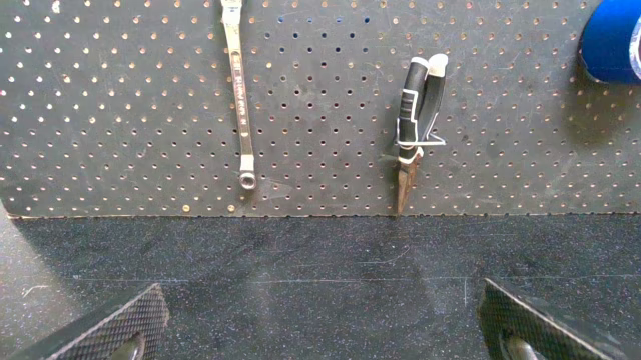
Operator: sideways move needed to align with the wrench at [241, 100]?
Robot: Roughly 8.5 centimeters to the left for the wrench at [241, 100].
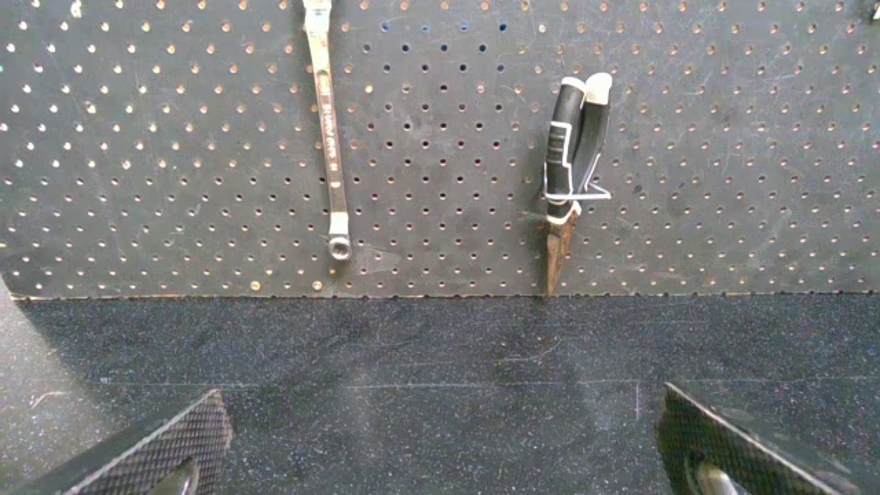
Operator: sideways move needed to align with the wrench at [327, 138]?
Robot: Roughly 8.8 centimeters to the left for the wrench at [327, 138].
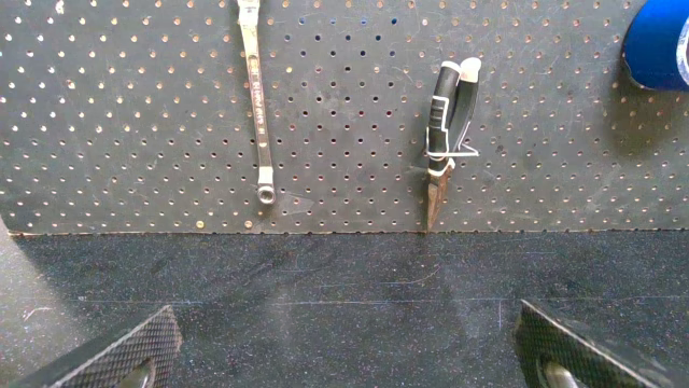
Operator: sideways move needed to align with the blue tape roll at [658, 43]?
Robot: Roughly 23.9 centimeters to the right for the blue tape roll at [658, 43].
